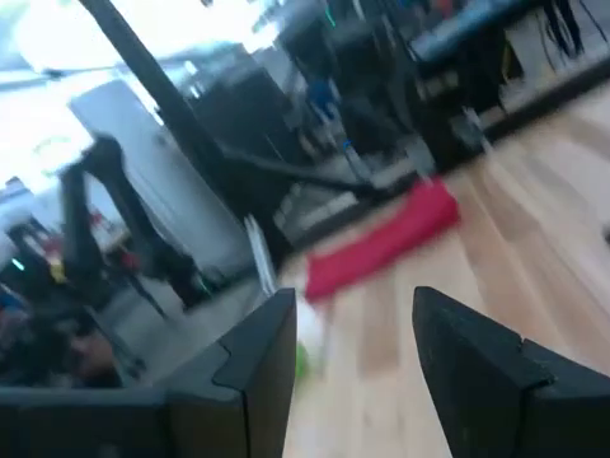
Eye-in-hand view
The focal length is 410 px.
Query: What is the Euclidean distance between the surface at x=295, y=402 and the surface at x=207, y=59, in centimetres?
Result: Around 409.1 centimetres
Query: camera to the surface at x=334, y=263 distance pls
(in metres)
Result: Around 0.614 metres
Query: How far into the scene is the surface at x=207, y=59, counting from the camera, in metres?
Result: Around 3.976 metres
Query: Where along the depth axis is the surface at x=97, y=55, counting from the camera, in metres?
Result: Around 3.638 metres
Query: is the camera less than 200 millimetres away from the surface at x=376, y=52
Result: Nope
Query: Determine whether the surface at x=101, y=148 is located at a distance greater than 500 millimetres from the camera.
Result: Yep
